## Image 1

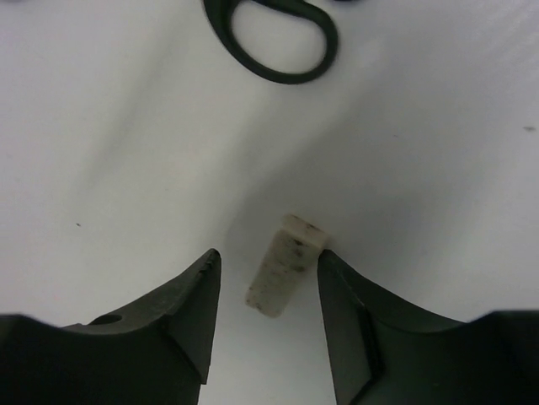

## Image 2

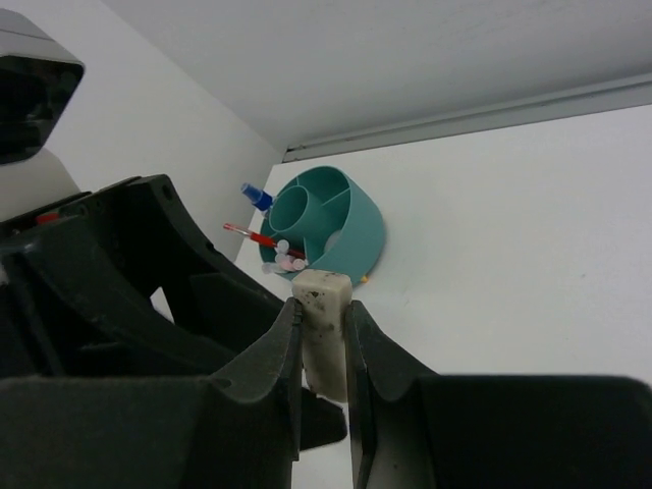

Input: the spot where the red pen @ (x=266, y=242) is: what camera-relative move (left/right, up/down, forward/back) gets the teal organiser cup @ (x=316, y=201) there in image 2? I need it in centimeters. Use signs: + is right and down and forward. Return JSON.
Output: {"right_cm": -6, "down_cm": 5, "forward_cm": 4}
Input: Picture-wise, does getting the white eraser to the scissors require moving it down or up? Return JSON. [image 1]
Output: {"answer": "up"}
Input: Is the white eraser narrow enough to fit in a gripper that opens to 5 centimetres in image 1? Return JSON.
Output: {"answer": true}
